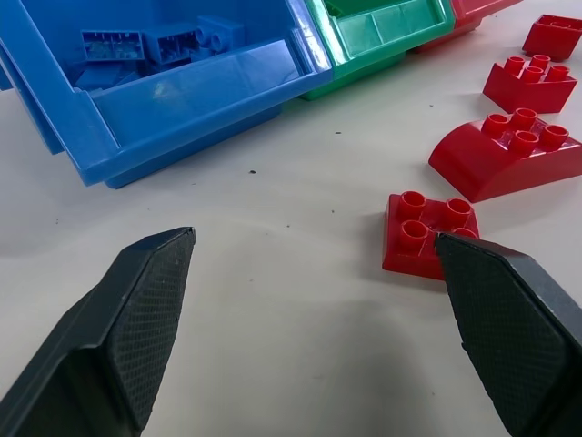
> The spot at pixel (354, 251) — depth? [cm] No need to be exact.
13cm
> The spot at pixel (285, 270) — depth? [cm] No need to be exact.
12cm
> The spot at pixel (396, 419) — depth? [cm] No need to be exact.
9cm
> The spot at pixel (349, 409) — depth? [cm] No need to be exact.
9cm
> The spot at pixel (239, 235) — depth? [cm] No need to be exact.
14cm
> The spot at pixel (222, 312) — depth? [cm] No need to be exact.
11cm
